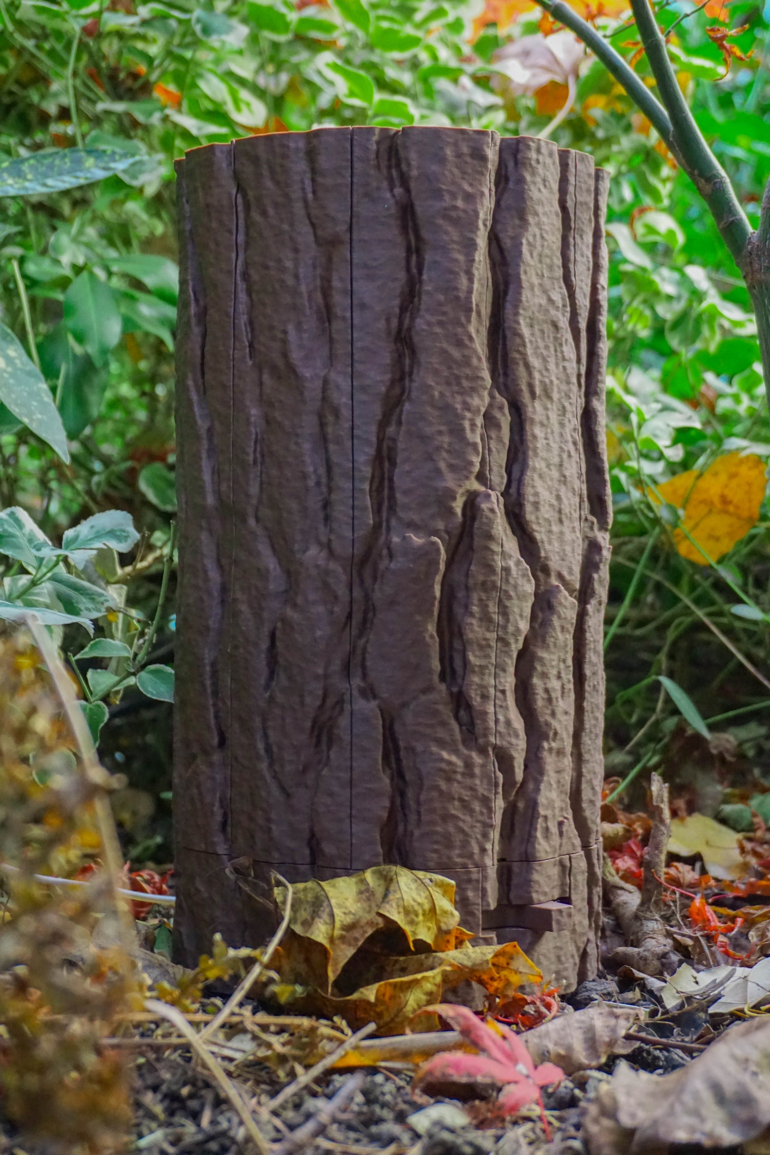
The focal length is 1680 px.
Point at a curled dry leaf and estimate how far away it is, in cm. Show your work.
Position in the image: (386, 949)
Edges: (282, 943), (540, 973)
Size in pixels = sqrt((540 - 282)^2 + (973 - 943)^2) = 260 px
Real size: about 9.2 cm
Distance = focal length * real size / size in pixels = 1680 * 9.2 / 260 = 59.4 cm
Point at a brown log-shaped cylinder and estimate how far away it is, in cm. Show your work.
Position in the image: (392, 525)
Edges: (387, 133), (398, 861)
Size in pixels = sqrt((398 - 387)^2 + (861 - 133)^2) = 728 px
Real size: about 27.1 cm
Distance = focal length * real size / size in pixels = 1680 * 27.1 / 728 = 62.5 cm
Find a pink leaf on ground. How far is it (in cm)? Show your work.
Position in the image: (491, 1063)
Edges: (427, 1008), (559, 1082)
Size in pixels = sqrt((559 - 427)^2 + (1082 - 1008)^2) = 151 px
Real size: about 4.7 cm
Distance = focal length * real size / size in pixels = 1680 * 4.7 / 151 = 52.3 cm
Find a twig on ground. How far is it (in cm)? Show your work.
Position in the image: (647, 901)
Edges: (637, 968), (656, 774)
Size in pixels = sqrt((656 - 637)^2 + (968 - 774)^2) = 195 px
Real size: about 8.1 cm
Distance = focal length * real size / size in pixels = 1680 * 8.1 / 195 = 69.8 cm
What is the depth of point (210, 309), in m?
0.641
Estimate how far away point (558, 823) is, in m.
0.651
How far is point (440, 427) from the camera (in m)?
0.616
